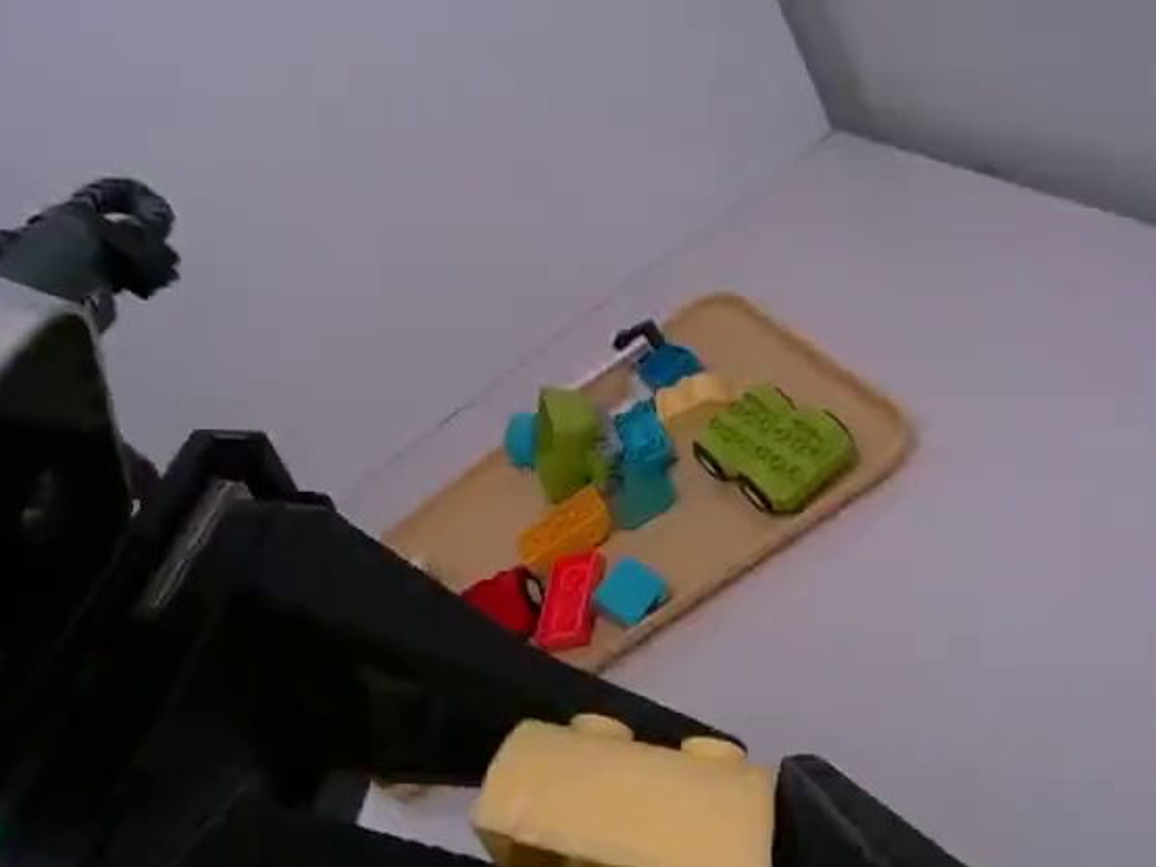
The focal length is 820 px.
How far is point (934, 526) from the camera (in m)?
0.396
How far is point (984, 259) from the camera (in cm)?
50.0
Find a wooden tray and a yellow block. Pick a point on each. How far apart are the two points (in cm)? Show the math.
Wooden tray: pixel (711, 536), depth ≈ 47.7 cm
Yellow block: pixel (578, 526), depth ≈ 52.2 cm
Difference across the image ≈ 7.5 cm
Depth difference = 52.2 − 47.7 = 4.5 cm
Total distance = √(difference across the image² + depth difference²) = √(7.5² + 4.5²) = 8.7 cm
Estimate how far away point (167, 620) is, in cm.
11.8
